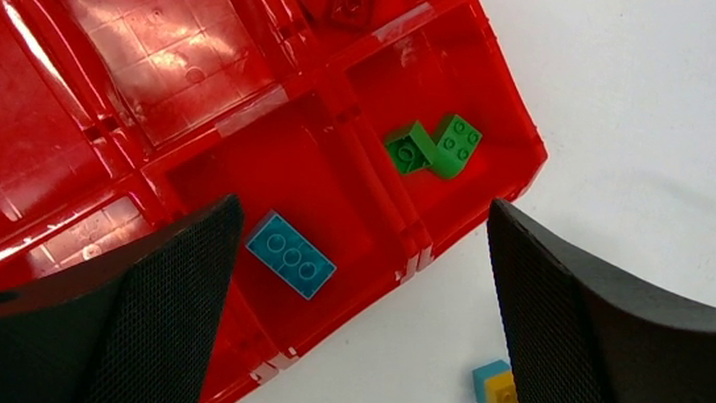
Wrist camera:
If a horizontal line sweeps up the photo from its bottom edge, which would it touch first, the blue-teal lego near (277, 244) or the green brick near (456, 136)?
the blue-teal lego

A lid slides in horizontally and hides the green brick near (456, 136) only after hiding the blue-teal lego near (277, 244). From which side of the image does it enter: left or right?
left

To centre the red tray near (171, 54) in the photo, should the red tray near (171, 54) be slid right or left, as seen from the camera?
right

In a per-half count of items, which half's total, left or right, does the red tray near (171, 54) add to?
left

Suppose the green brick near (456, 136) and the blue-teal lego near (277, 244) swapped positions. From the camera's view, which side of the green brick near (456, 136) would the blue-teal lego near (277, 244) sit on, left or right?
right

